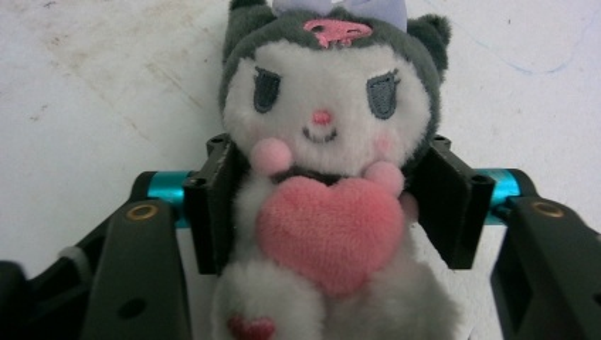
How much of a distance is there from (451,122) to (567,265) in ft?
0.32

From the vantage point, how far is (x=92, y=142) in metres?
0.11

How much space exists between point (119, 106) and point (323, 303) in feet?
0.33

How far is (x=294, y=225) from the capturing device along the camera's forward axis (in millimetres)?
70

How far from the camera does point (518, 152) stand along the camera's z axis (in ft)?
0.47

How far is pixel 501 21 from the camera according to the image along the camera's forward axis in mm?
175

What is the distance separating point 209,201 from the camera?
72 millimetres

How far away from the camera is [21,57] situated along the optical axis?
113 millimetres

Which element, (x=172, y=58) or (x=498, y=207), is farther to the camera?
(x=172, y=58)

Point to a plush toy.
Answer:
(323, 191)

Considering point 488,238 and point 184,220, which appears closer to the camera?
point 184,220

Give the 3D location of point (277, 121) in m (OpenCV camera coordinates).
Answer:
(-0.006, -0.013, 0.084)

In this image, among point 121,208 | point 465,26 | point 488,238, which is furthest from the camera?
point 465,26

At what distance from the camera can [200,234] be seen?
0.07 metres

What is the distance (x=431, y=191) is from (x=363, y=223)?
3.3 cm

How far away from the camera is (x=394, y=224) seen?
0.236 feet

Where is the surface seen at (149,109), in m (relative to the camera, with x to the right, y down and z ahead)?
(-0.056, -0.022, 0.115)

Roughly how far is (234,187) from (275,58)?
1.48 inches
